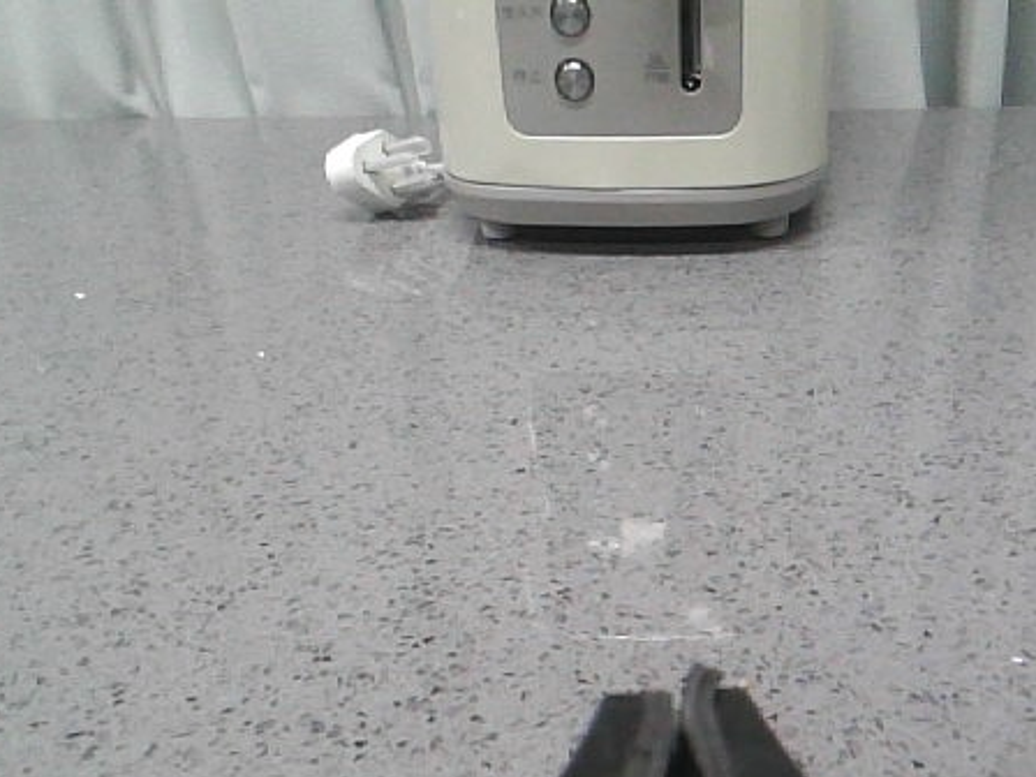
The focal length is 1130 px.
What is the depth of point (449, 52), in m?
0.40
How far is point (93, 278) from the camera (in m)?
0.42
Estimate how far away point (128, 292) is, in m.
0.41
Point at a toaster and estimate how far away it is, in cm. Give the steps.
Pixel: (590, 114)
Edges: (440, 119), (826, 119)
Size in pixels = 826 - 440 = 386 px
True size: about 14.1 cm
Distance = focal length * true size / size in pixels = 1130 * 14.1 / 386 = 41.3 cm
